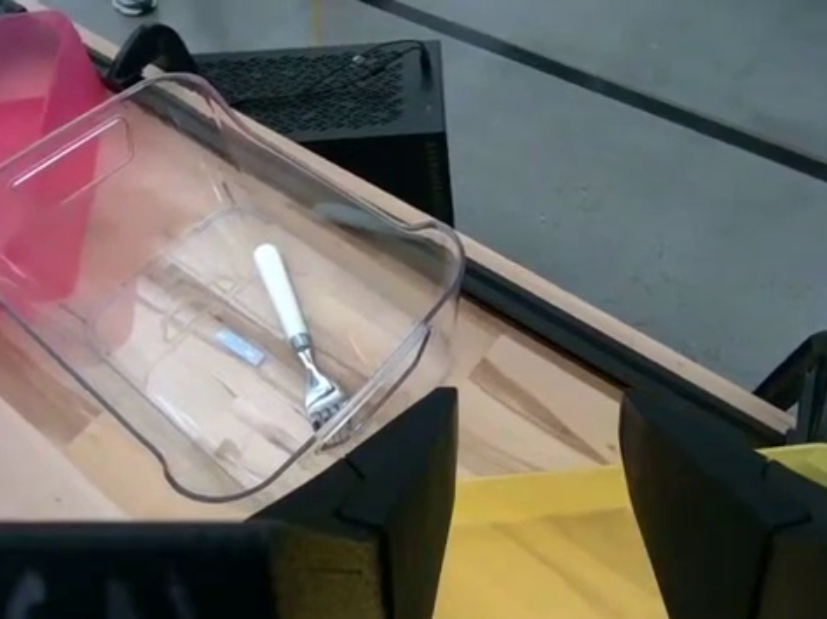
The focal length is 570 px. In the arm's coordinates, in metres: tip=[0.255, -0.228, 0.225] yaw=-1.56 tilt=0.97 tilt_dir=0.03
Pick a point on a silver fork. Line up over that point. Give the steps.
Silver fork: pixel (293, 332)
Going straight down, the gripper lands at: (516, 598)
Offset right in the image ≈ -0.140 m
Offset up in the image ≈ 0.153 m
Image right, in the arm's axes = (cos(yaw), sin(yaw)) = (cos(-1.56), sin(-1.56)) = (0.011, -1.000)
Image up, in the arm's axes = (-sin(yaw), cos(yaw)) = (1.000, 0.011)
Move = offset right × image right + offset up × image up = -0.140 × (0.011, -1.000) + 0.153 × (1.000, 0.011) = (0.151, 0.142) m
Target = tip + move = (0.255, -0.228) + (0.151, 0.142) = (0.406, -0.086) m
Distance to move = √(0.151² + 0.142²) = 0.207 m
Already lined up (within 0.02 m)? 0.207 ≥ 0.02, so no
